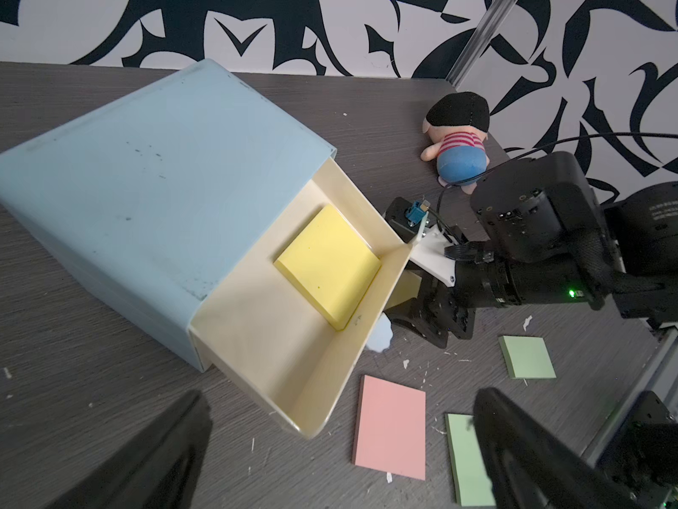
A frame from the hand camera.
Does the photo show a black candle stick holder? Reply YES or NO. NO
what depth is pixel column 241, row 413 at
Use inches. 10.7 in
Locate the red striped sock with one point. Not visible
Depth reading at the pale blue drawer at pixel column 142, row 176, in inches? 6.5 in
Pixel column 662, row 109 — depth, in inches? 20.8 in
